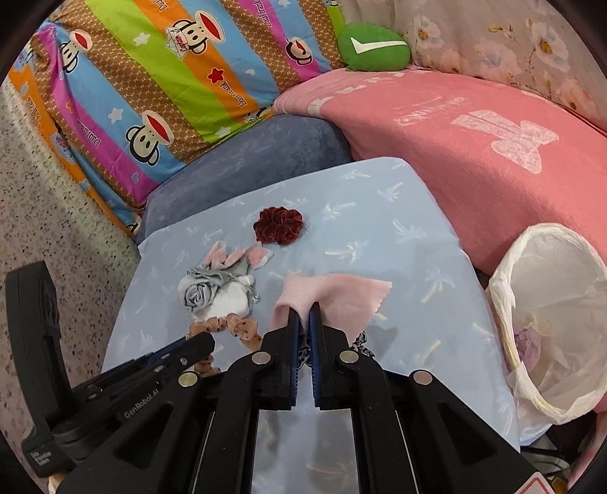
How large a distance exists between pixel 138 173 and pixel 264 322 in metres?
0.860

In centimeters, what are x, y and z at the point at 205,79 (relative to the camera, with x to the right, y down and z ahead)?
(-38.2, -67.1, 65.1)

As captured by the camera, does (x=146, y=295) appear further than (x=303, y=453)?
Yes

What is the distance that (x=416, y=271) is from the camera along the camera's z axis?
25.0 centimetres

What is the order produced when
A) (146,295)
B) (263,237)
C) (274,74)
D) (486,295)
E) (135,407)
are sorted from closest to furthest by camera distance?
(135,407) → (486,295) → (263,237) → (146,295) → (274,74)

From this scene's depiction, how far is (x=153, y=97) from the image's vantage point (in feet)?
1.911

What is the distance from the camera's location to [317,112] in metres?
0.668

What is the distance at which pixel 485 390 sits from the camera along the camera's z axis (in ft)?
0.467

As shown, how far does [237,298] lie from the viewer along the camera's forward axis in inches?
11.34

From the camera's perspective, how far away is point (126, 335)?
351mm

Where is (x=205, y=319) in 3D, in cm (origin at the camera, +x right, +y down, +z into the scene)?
(-13.9, 8.8, 29.9)

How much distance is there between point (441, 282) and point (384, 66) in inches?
42.72

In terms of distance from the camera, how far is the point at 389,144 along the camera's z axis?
0.468 meters

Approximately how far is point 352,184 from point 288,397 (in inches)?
14.81

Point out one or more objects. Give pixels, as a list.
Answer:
- white-lined bin (554, 315)

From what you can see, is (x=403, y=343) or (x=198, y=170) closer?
(x=403, y=343)

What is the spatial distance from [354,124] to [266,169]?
11.15 inches

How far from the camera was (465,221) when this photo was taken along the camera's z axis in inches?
14.69
